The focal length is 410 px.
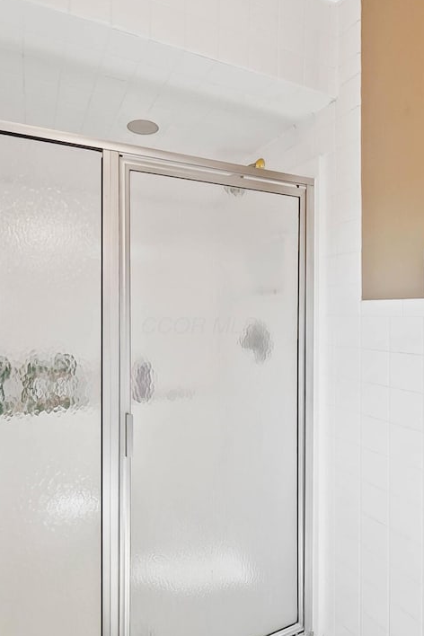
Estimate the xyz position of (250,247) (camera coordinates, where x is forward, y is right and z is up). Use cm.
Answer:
(151, 14, 25)

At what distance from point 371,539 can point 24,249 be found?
1.42 metres

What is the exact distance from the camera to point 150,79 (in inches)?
56.9

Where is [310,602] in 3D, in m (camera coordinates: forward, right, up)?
(1.60, 0.38, -1.10)

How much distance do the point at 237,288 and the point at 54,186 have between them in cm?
68

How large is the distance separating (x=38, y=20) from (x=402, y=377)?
1463 mm

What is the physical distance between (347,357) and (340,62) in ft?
3.50

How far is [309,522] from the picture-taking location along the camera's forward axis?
162cm

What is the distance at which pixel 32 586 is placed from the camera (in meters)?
1.14

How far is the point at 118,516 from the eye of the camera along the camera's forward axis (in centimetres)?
126

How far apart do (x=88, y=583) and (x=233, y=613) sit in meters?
0.57

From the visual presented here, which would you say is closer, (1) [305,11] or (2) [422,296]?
(2) [422,296]

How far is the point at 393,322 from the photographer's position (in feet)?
4.31

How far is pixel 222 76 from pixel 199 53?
146 millimetres

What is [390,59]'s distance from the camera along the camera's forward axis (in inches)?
52.8

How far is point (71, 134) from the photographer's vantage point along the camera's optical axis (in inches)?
46.2

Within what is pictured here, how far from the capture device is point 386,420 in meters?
1.33

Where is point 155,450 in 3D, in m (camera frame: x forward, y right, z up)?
(1.33, -0.18, -0.43)

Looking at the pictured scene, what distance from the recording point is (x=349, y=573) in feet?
4.80

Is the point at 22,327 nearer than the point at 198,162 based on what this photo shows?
Yes

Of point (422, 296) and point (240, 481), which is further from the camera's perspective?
point (240, 481)
